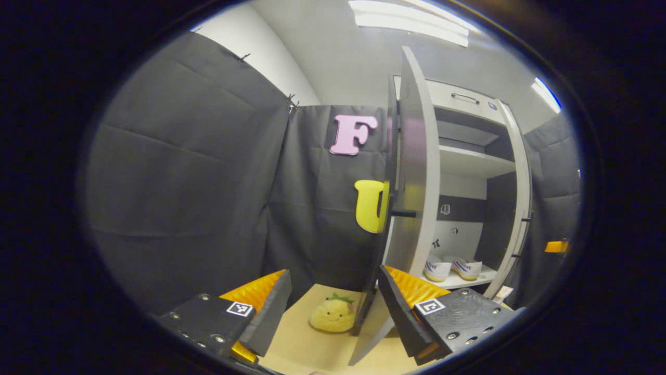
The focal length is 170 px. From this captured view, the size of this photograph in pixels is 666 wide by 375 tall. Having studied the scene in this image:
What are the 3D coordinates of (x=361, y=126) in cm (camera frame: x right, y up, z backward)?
(19.2, 47.1, -103.7)

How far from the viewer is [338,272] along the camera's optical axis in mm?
912

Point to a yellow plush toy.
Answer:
(333, 315)

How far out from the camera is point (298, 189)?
1.050 m

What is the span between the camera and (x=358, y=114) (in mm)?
1080

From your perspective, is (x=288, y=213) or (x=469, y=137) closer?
(x=469, y=137)

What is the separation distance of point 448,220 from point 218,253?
3.754 feet

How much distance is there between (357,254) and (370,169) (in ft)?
1.929

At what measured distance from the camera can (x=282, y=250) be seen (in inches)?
39.43

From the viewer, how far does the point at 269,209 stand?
105.7 centimetres

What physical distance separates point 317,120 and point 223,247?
1.125 meters

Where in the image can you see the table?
(312,354)

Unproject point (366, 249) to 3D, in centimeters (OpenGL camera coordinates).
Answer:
(19.2, -40.6, -90.2)

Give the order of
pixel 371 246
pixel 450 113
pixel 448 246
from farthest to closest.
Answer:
pixel 371 246 > pixel 448 246 > pixel 450 113

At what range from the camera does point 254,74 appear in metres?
0.753

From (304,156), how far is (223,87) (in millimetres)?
740

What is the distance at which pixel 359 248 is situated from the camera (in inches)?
35.86

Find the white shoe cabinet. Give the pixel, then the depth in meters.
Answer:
(460, 162), 0.480 meters

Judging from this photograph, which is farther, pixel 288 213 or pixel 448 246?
pixel 288 213

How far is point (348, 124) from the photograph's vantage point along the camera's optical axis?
1075mm
